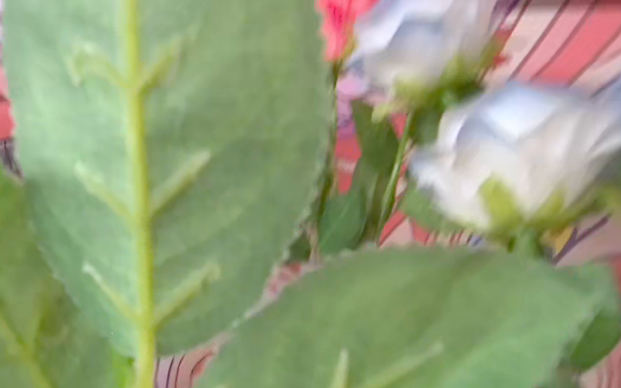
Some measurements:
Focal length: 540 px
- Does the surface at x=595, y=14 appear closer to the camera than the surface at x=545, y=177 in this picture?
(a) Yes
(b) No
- b
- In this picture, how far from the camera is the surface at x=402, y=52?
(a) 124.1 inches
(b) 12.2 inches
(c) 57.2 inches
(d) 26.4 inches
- b
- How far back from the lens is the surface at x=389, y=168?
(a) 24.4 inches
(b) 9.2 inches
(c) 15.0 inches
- c
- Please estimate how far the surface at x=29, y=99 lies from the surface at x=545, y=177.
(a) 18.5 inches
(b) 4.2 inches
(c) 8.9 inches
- c
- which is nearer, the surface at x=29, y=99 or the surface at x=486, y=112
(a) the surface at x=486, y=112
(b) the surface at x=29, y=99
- b
